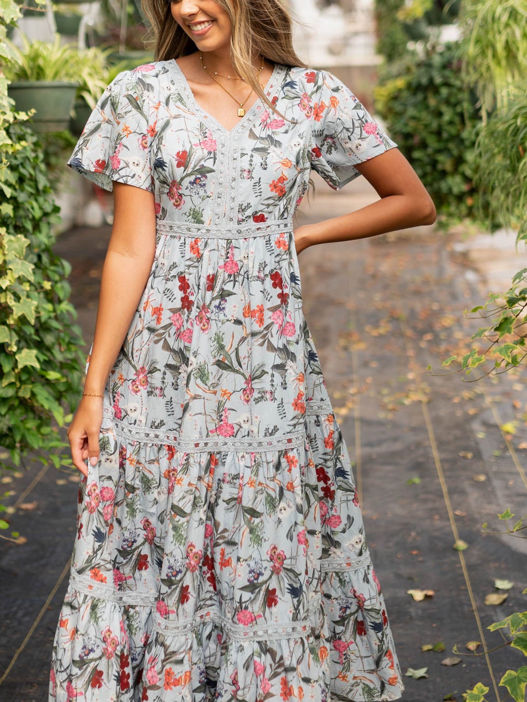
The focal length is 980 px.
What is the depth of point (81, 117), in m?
4.176
